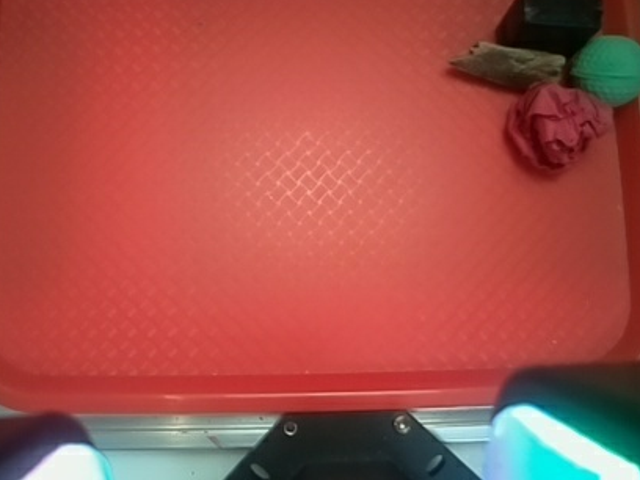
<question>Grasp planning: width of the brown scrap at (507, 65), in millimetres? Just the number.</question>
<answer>22</answer>
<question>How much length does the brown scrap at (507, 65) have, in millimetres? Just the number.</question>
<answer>67</answer>
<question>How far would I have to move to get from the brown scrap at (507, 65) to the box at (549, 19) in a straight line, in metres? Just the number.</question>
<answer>0.032</answer>
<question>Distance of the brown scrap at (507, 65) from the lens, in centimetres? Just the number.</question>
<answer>29.5</answer>
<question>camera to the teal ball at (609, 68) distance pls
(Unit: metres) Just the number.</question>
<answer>0.276</answer>
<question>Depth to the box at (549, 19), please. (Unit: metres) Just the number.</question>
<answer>0.273</answer>
